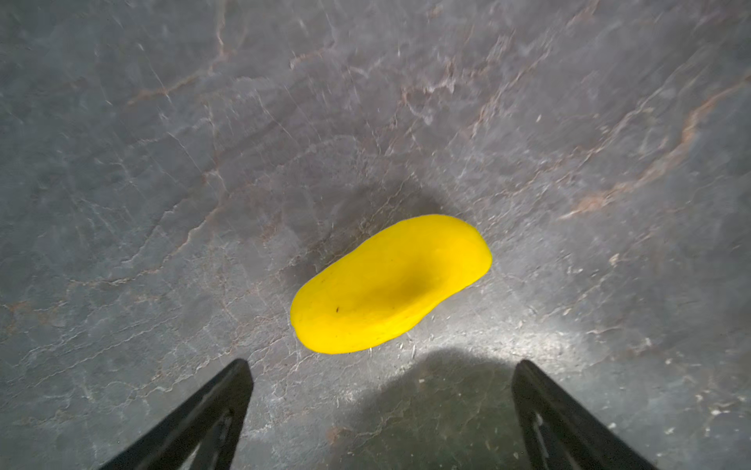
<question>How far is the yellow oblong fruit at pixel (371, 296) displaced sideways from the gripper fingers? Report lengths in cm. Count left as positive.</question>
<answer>0.3</answer>
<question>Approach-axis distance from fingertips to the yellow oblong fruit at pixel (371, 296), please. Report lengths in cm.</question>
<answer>4.9</answer>
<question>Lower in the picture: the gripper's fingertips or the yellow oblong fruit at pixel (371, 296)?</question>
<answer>the gripper's fingertips</answer>
